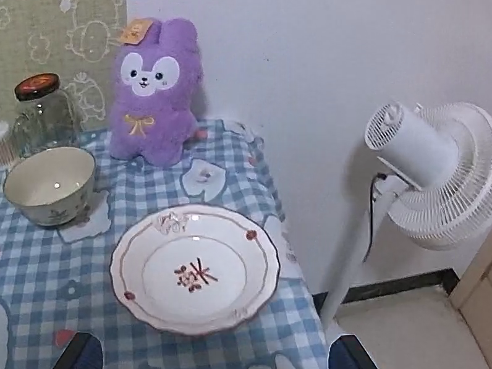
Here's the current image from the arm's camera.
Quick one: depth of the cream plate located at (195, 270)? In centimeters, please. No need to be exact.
42 cm.
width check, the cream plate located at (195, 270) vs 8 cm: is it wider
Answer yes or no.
Yes.
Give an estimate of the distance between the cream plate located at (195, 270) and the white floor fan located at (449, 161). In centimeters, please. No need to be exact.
47 cm.
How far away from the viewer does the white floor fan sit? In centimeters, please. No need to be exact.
55 cm.
